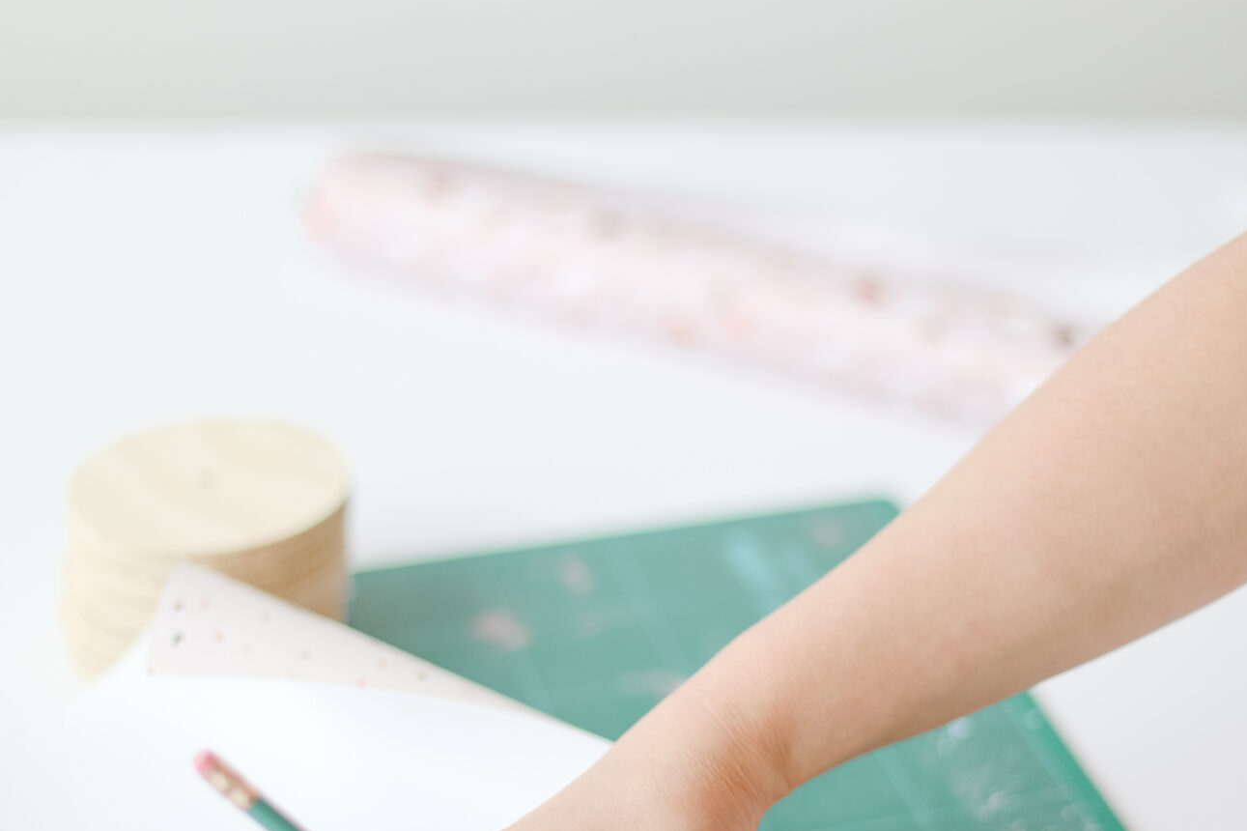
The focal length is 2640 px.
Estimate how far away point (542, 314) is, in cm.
123.8
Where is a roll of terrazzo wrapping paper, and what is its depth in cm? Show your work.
Location: (685, 284)
Endpoints: (313, 193), (1052, 371)
Size in the image = sqrt((1052 - 313)^2 + (371 - 193)^2) = 760 px
Physical size ≈ 34.8 cm
Distance from the camera = focal length * physical size / size in the image = 2640 * 34.8 / 760 = 120.9 cm
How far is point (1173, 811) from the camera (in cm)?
92.3
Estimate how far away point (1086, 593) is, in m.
0.804
